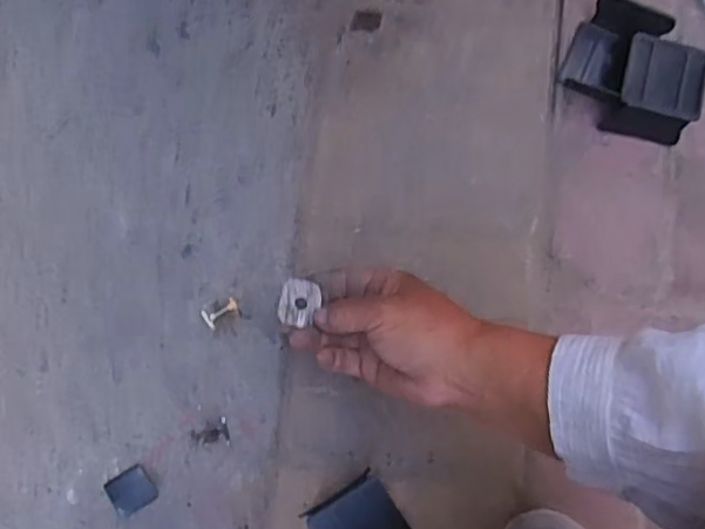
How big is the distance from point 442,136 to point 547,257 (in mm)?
137

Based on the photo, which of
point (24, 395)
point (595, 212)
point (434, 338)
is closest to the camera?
point (434, 338)

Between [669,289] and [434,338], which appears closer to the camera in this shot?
[434,338]

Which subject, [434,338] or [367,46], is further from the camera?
[367,46]

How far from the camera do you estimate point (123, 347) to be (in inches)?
21.49

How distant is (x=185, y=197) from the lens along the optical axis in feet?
1.857

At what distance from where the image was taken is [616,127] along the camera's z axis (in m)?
0.604

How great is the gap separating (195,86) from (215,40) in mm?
45

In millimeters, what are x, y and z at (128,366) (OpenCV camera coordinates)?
(-188, 86, 542)

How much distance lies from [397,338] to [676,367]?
15.6 centimetres

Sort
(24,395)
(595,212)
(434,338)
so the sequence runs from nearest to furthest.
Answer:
1. (434,338)
2. (24,395)
3. (595,212)

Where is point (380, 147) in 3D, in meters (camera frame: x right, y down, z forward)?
(0.024, -0.101, 0.588)

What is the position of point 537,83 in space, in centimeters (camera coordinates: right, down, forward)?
(16.0, -15.7, 60.4)

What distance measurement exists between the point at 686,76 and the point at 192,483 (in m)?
0.527

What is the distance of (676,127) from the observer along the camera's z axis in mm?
597

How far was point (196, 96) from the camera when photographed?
576mm

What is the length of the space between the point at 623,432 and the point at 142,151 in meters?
0.432

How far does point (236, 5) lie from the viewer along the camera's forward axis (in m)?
0.591

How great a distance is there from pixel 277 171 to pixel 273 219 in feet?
0.137

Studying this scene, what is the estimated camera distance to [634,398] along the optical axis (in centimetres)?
34.0

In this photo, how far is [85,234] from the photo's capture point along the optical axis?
557 mm

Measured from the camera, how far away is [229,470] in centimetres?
53.5
